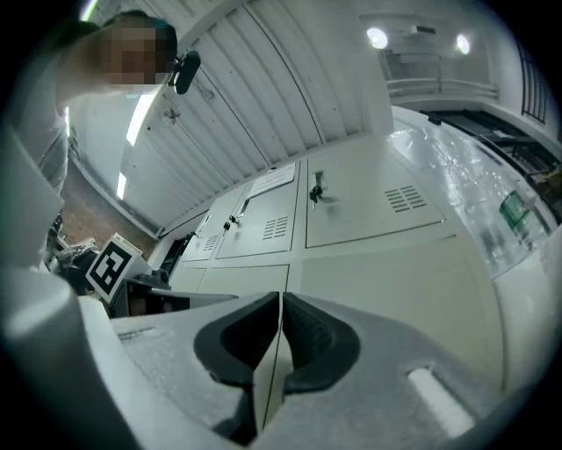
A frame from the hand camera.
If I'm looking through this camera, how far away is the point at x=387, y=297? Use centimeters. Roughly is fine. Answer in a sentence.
The depth is 13 cm.
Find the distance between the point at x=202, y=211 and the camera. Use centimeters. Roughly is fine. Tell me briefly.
Roughly 232 cm from the viewpoint.
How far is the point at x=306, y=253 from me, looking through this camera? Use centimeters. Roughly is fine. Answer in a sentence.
It's about 24 cm away.
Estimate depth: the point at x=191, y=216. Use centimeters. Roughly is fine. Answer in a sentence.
It's roughly 253 cm from the lens.
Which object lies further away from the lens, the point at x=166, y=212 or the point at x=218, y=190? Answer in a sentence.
I think the point at x=166, y=212.
